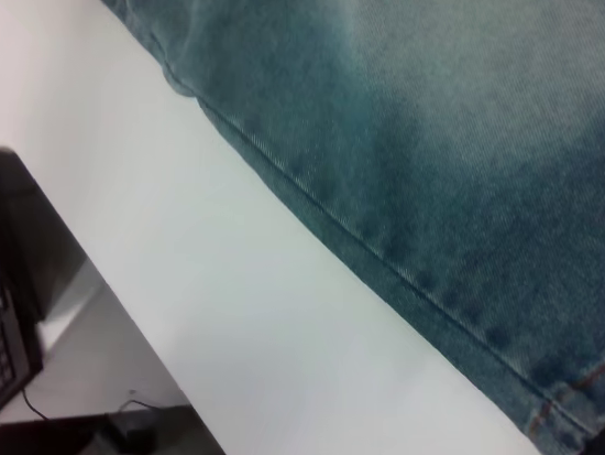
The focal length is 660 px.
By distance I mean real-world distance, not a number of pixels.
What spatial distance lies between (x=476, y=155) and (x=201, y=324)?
16.4 centimetres

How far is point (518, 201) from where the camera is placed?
0.25m

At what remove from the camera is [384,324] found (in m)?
0.28

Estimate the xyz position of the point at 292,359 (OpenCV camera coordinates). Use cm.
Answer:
(-0.5, 6.0, 30.3)

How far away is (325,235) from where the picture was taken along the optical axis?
0.30 metres

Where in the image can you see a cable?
(147, 405)

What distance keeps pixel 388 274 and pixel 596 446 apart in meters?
0.10

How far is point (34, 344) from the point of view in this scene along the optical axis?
2.582ft

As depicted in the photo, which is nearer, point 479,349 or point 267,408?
point 479,349

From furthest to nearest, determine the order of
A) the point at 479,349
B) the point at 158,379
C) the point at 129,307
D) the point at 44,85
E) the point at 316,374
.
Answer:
the point at 158,379, the point at 44,85, the point at 129,307, the point at 316,374, the point at 479,349

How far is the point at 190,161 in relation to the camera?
362mm

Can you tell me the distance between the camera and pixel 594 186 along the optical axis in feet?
0.76

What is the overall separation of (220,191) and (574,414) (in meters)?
0.20

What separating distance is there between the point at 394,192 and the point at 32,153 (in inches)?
11.28

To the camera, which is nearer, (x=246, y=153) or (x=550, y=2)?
(x=550, y=2)

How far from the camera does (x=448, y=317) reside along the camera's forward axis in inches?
10.06

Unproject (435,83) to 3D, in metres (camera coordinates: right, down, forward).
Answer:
(0.055, -0.060, 0.275)

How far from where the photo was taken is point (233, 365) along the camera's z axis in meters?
0.33
